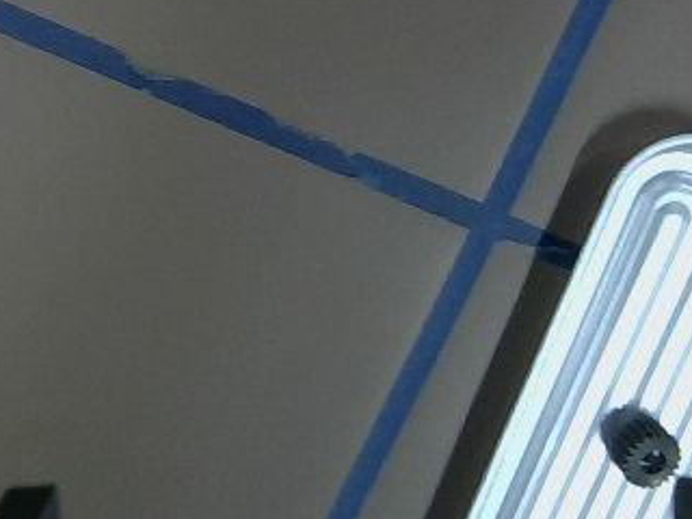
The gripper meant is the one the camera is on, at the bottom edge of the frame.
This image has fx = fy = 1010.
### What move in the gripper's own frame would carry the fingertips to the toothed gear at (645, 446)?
Right by 4.4 inches, down by 2.7 inches and forward by 7.1 inches.

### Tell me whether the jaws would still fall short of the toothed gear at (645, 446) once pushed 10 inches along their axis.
No.

